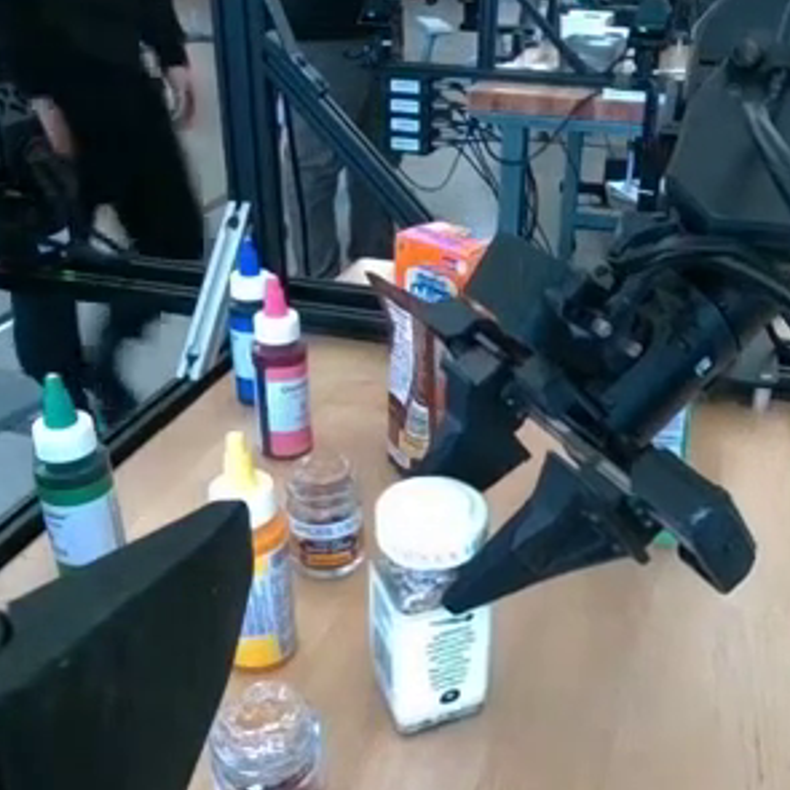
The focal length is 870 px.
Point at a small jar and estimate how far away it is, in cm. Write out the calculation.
Position in the image: (263, 735)
Endpoints: (213, 773), (323, 766)
Span in pixels = √((323 - 213)² + (773 - 766)²) = 110 px
True span ≈ 3.8 cm
Distance = focal length · true span / span in pixels = 870 · 3.8 / 110 = 30.1 cm
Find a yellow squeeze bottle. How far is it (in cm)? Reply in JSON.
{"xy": [242, 469], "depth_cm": 36.8}
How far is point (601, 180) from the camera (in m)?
3.521
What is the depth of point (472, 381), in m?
0.368
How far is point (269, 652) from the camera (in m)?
0.401
